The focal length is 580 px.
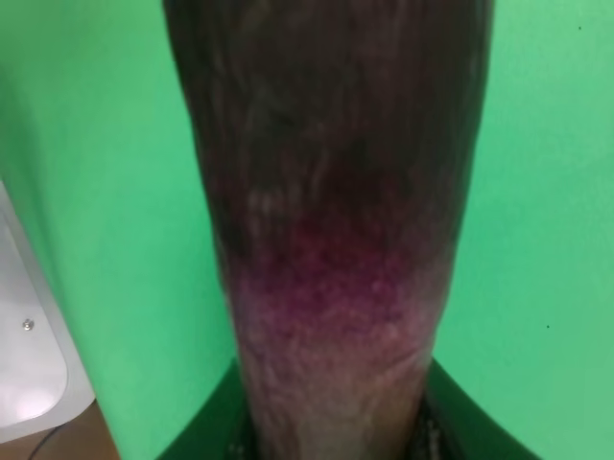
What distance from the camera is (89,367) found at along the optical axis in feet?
1.040

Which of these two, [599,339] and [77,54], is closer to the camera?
[77,54]

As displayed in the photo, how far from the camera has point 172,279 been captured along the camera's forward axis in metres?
0.305

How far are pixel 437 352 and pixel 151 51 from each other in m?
0.216

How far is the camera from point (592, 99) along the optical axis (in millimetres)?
305

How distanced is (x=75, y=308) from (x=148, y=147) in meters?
0.093

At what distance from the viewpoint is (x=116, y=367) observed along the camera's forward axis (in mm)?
314

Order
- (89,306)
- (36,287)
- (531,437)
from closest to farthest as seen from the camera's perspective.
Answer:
(531,437) → (89,306) → (36,287)

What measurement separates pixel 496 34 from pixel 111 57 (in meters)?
0.189

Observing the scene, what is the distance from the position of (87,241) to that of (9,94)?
0.258ft

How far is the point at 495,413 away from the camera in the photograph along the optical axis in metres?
0.332

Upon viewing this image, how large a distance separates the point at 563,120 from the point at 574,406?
0.791ft

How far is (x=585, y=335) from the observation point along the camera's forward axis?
32.8cm

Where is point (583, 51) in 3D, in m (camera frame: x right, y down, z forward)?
(0.140, -0.092, 0.300)

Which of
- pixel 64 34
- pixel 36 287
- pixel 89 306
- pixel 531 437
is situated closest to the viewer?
pixel 531 437

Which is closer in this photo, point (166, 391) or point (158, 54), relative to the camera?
point (158, 54)

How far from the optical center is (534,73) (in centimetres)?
30.0

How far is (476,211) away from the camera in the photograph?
310mm

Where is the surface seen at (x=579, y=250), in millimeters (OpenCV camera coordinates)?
(147, 10, 319)

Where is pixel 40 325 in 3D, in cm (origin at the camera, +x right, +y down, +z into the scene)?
(-20.2, 7.1, 44.6)

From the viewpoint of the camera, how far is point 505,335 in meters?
0.324
